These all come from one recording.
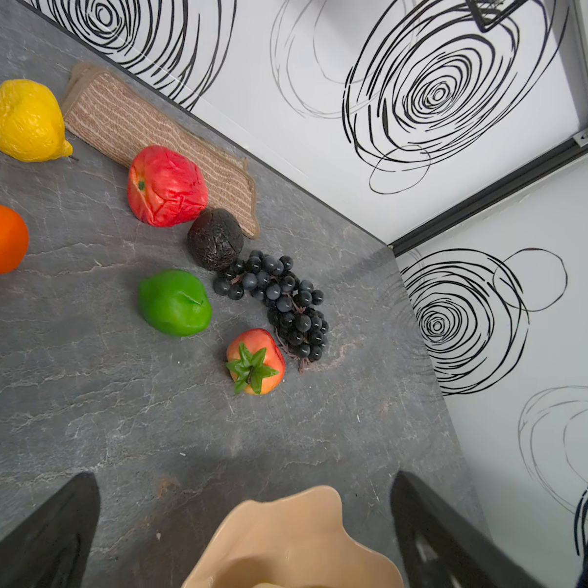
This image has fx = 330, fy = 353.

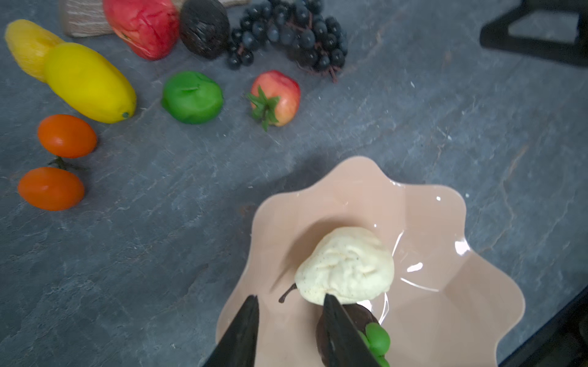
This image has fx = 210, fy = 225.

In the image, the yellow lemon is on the left.
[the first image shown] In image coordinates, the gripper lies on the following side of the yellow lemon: right.
